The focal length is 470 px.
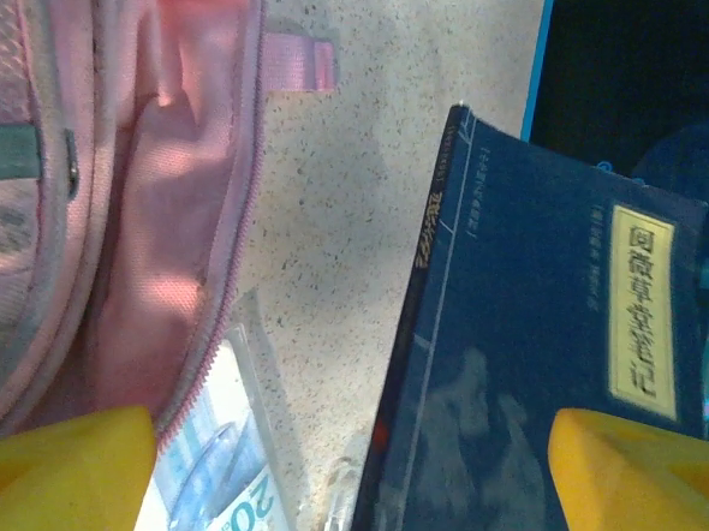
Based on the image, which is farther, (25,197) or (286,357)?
(286,357)

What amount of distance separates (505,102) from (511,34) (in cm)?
6.9

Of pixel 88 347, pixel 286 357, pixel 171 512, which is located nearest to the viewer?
pixel 88 347

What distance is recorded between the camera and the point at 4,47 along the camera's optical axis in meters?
0.078

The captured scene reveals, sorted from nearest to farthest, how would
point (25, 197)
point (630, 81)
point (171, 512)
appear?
point (25, 197), point (171, 512), point (630, 81)

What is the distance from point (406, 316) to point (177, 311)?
0.077m

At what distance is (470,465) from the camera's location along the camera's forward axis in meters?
0.150

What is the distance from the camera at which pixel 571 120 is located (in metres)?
0.609

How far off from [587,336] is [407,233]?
0.202 m

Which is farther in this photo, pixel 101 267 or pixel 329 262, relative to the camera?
pixel 329 262

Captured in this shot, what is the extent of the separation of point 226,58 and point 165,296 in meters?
0.074

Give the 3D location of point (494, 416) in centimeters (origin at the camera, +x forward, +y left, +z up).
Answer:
(16.0, -4.7, -5.1)

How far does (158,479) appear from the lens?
8.24 inches

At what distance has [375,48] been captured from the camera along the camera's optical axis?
0.295m

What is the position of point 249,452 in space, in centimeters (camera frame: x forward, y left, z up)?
(24.9, 5.6, -10.0)

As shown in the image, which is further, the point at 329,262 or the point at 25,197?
the point at 329,262

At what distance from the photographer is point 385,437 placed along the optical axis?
0.466 ft

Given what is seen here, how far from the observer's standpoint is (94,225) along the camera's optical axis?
11.5 cm

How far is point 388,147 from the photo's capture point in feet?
1.075

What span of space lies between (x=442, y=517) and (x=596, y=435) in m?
0.079

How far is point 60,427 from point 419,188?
0.330m

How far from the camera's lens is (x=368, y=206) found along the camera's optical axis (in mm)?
319

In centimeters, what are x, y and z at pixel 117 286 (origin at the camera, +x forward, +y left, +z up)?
(11.7, 6.1, -0.5)
